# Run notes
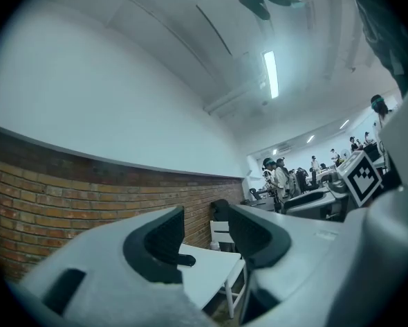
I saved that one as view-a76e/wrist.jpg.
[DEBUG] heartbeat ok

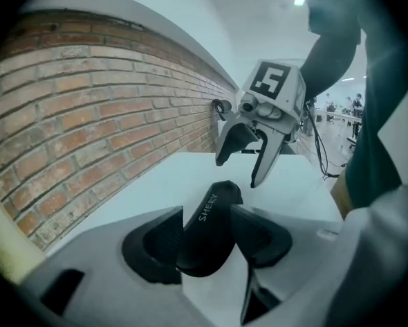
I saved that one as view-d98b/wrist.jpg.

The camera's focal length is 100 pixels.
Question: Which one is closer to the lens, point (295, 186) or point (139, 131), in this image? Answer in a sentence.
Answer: Looking at point (295, 186) and point (139, 131), the camera sits closer to point (295, 186).

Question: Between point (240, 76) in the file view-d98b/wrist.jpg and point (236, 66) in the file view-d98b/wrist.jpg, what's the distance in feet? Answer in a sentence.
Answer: The distance of point (240, 76) in the file view-d98b/wrist.jpg from point (236, 66) in the file view-d98b/wrist.jpg is about 0.8 feet.

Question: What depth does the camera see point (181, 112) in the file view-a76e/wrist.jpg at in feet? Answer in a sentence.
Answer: Point (181, 112) in the file view-a76e/wrist.jpg lies at roughly 4.2 feet from the camera.

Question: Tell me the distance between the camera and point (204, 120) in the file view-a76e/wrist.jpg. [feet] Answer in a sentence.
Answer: The estimated depth of point (204, 120) in the file view-a76e/wrist.jpg from the camera is 6.0 feet.

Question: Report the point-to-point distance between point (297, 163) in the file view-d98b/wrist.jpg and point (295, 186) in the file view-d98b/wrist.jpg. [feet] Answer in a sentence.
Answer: The Euclidean distance from point (297, 163) in the file view-d98b/wrist.jpg to point (295, 186) in the file view-d98b/wrist.jpg measures 0.4 feet.

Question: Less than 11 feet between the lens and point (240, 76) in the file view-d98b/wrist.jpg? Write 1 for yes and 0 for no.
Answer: 1

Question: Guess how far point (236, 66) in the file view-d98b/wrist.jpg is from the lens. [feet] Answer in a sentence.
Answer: Looking through the camera, point (236, 66) in the file view-d98b/wrist.jpg is about 6.1 feet away.

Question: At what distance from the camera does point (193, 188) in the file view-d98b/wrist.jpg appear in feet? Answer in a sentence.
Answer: In camera coordinates, point (193, 188) in the file view-d98b/wrist.jpg has a depth of 1.0 feet.

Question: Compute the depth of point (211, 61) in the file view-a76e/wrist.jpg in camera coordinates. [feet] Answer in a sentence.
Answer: From the lens, point (211, 61) in the file view-a76e/wrist.jpg is about 4.6 feet away.

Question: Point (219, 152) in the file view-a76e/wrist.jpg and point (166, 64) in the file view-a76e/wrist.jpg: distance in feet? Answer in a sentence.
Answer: The distance from point (219, 152) in the file view-a76e/wrist.jpg to point (166, 64) in the file view-a76e/wrist.jpg is 5.9 feet.

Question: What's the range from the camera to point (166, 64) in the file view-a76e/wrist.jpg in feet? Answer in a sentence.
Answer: The camera sees point (166, 64) in the file view-a76e/wrist.jpg at a depth of 4.1 feet.

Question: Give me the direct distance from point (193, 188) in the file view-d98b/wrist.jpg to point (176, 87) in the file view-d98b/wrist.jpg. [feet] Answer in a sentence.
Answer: A straight line from point (193, 188) in the file view-d98b/wrist.jpg to point (176, 87) in the file view-d98b/wrist.jpg would be 1.9 feet long.

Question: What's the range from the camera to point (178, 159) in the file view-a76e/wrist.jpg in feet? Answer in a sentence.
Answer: Point (178, 159) in the file view-a76e/wrist.jpg is at a depth of 3.4 feet.

